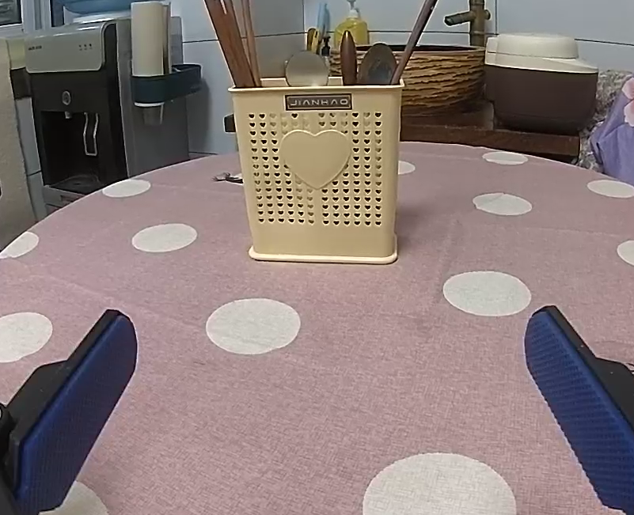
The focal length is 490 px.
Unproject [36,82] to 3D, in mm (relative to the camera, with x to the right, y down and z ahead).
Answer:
(-713, -407, 1016)

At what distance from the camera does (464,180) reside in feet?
2.010

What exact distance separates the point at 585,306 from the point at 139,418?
0.320m

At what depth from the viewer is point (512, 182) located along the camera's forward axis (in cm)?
59.7

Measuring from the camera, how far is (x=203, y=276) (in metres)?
0.417

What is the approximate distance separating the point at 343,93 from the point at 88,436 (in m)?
0.324

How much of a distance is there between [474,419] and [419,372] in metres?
0.052

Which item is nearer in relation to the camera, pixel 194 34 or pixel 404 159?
pixel 404 159

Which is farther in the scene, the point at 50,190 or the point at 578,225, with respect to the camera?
the point at 50,190

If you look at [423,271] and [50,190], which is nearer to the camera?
[423,271]

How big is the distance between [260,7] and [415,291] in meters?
1.048

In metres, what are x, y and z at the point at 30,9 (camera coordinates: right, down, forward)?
(-0.784, -0.627, 1.012)

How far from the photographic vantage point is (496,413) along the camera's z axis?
0.255 metres

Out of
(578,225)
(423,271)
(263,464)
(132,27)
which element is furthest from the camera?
(132,27)

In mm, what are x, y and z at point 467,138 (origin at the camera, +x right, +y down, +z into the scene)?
(294, -227, 896)

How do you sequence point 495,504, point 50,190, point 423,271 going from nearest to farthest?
point 495,504, point 423,271, point 50,190

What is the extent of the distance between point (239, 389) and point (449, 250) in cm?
24.2

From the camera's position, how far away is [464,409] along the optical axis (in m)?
0.261

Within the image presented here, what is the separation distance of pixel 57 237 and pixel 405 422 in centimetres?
42.3

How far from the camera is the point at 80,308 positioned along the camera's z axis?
36.6 centimetres

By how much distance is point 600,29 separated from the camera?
1058mm

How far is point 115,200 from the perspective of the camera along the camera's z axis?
1.964 ft

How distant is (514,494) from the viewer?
0.664 ft
